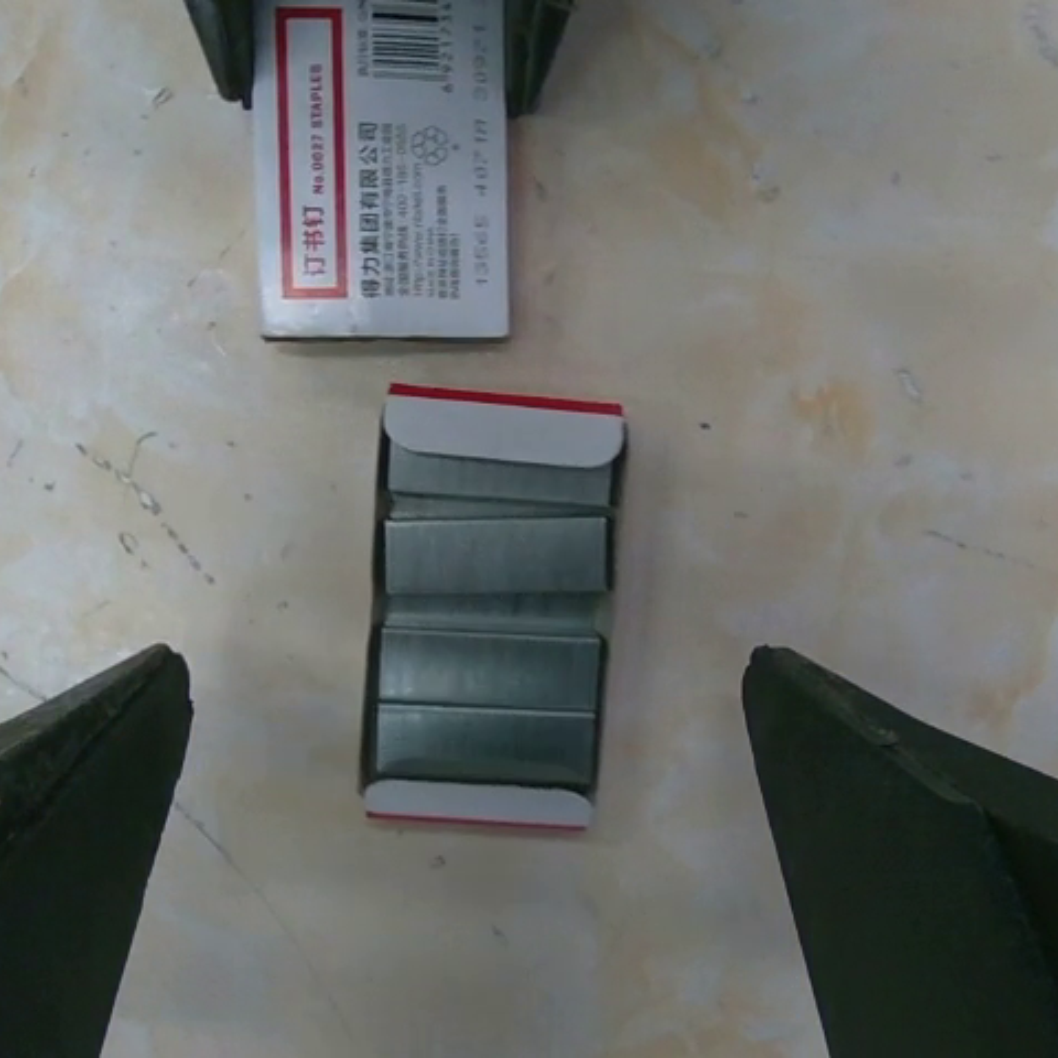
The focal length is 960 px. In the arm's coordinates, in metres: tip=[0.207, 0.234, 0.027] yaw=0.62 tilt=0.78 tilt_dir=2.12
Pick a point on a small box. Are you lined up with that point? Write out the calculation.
Small box: pixel (499, 461)
Where the gripper would land if lowered straight down: (468, 654)
Error right in the picture ≈ 0.005 m
Error up in the picture ≈ 0.032 m
Picture right, in the arm's axes = (cos(yaw), sin(yaw)) = (cos(0.62), sin(0.62)) = (0.814, 0.581)
Picture up, in the arm's axes = (-sin(yaw), cos(yaw)) = (-0.581, 0.814)
Move = error right × picture right + error up × picture up = 0.005 × (0.814, 0.581) + 0.032 × (-0.581, 0.814) = (-0.015, 0.029) m
Target = tip + move = (0.207, 0.234) + (-0.015, 0.029) = (0.192, 0.263) m
Length of the move = √((-0.015)² + 0.029²) = 0.033 m
Lined up (within 0.02 m)? 0.033 ≥ 0.02, so no
